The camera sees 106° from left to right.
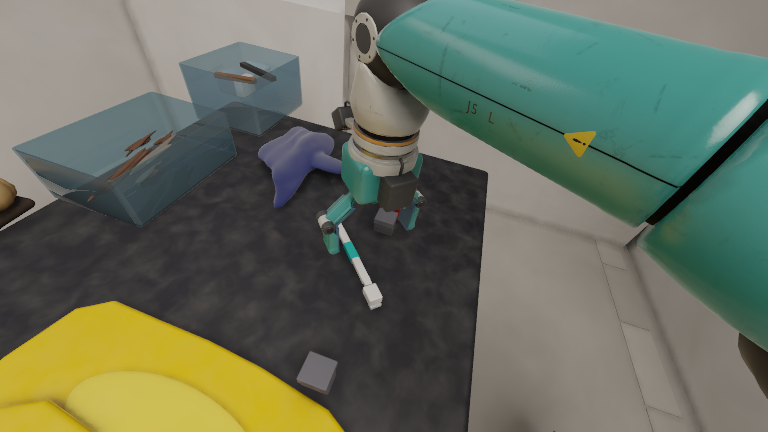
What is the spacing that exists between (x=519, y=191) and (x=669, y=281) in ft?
2.77

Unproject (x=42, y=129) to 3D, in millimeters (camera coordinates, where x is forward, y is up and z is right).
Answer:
(1126, 335, -1324)

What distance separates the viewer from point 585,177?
0.413 ft

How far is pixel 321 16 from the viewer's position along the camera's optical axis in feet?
3.48

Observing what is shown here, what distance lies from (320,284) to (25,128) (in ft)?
4.60

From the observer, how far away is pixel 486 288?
1489 mm

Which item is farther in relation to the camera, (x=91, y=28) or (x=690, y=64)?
(x=91, y=28)

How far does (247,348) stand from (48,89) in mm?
1430

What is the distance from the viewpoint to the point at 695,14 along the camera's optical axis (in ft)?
3.59

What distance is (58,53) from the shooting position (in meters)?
1.10

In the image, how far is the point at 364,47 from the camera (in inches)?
8.00

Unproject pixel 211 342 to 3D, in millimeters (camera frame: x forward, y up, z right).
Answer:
(440, -192, -262)

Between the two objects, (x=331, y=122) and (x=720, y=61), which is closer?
(x=720, y=61)

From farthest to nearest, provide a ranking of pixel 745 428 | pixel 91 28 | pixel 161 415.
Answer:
pixel 91 28
pixel 745 428
pixel 161 415

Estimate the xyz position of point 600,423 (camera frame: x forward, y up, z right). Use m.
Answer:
(1.117, -0.798, 0.832)

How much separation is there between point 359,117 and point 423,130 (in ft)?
5.12

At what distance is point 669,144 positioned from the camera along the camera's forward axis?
0.328ft

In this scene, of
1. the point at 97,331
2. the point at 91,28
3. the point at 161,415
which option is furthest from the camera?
the point at 91,28

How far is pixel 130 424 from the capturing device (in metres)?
0.36

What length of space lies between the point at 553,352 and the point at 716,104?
1508mm

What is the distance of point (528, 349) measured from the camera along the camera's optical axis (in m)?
1.29

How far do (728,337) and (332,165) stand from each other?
166.1 centimetres

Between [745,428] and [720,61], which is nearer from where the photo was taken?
[720,61]
